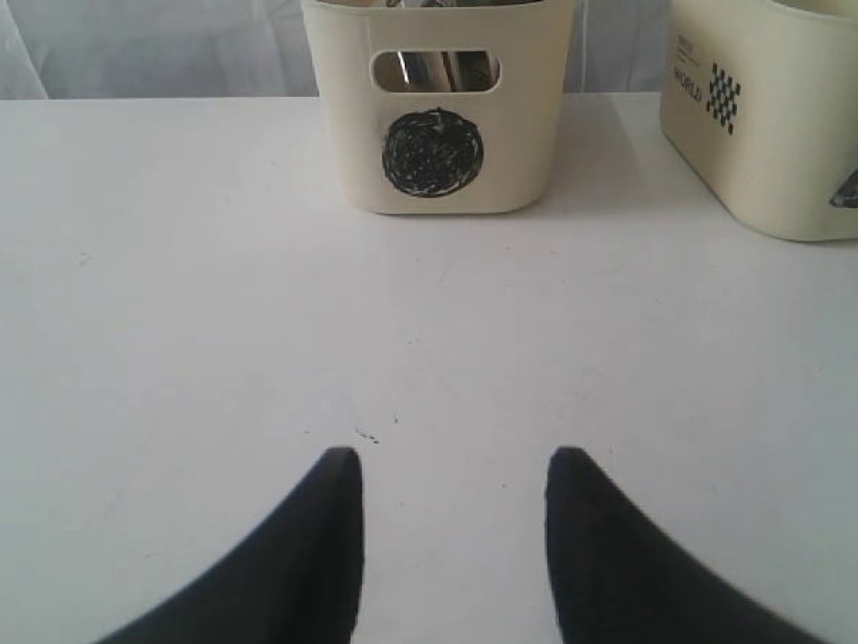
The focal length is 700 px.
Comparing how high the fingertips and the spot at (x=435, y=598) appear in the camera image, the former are higher.
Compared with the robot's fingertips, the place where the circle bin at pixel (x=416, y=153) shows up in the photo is higher.
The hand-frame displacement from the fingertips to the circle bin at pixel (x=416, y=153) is 2 centimeters to the left, 1 centimeter up and 37 centimeters forward.
